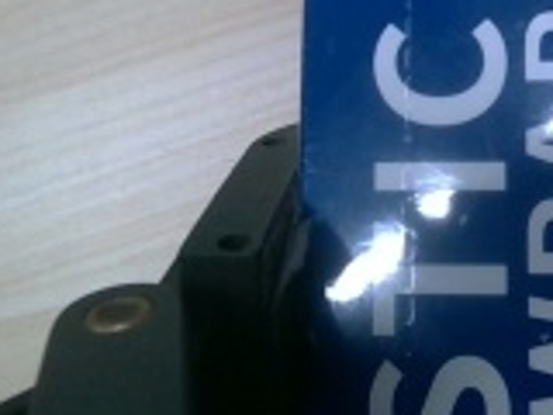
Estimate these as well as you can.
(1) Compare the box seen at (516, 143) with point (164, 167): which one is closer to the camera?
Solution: the box seen at (516, 143)
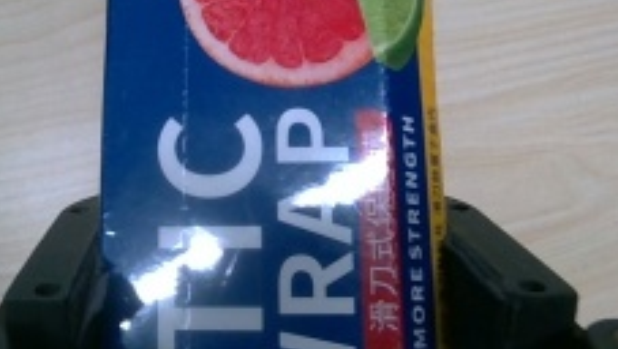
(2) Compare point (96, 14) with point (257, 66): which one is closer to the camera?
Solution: point (257, 66)
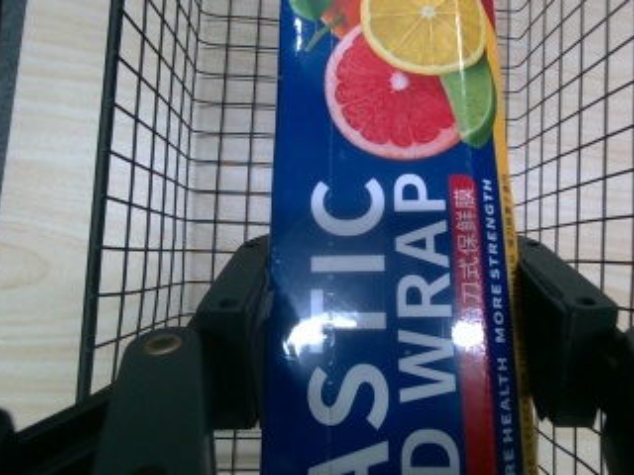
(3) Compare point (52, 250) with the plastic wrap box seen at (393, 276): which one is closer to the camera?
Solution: the plastic wrap box seen at (393, 276)
